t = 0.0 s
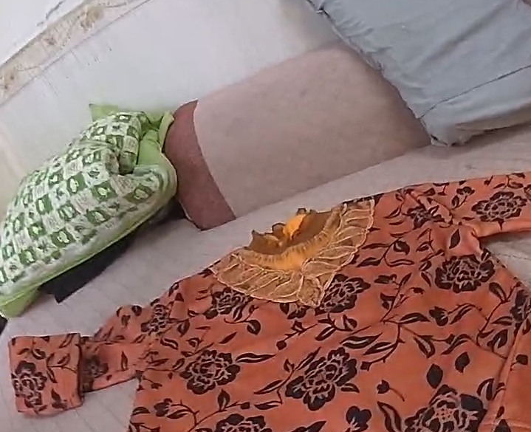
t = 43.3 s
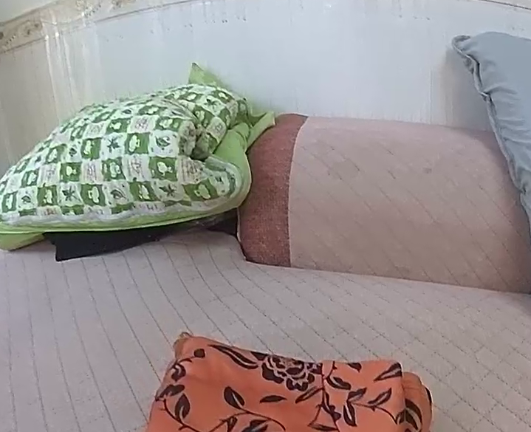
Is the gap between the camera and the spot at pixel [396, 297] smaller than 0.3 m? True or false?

false

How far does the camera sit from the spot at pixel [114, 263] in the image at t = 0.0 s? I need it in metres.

0.946 m

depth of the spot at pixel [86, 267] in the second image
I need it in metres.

0.760 m

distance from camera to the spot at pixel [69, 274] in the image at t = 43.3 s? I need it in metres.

0.740 m

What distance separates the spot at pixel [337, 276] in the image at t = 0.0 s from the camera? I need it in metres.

0.551 m

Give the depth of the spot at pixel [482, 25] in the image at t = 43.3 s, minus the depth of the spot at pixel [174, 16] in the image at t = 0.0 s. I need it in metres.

-0.243 m

